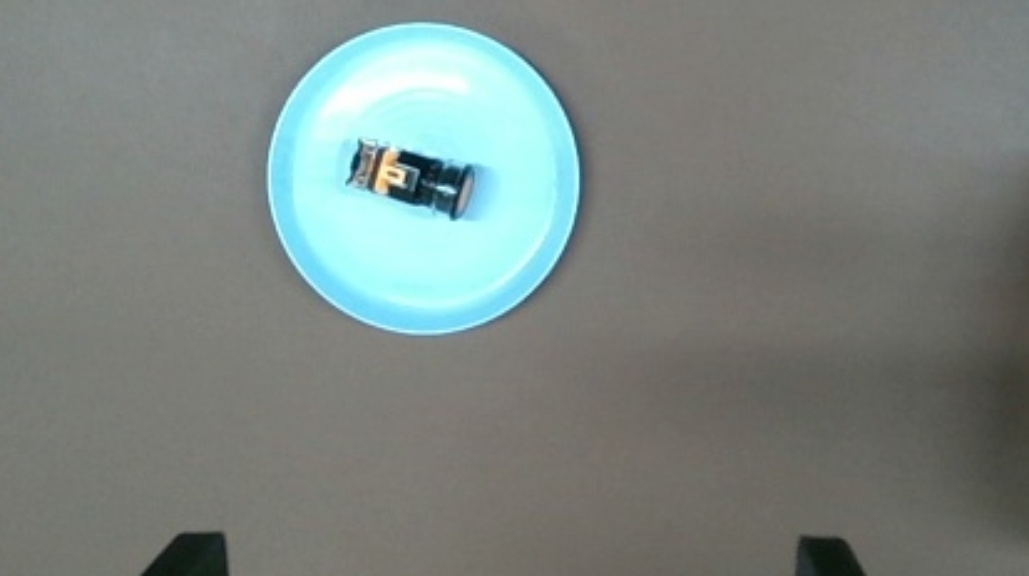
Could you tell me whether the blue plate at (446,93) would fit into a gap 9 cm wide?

No.

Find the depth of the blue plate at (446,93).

0.579 m.

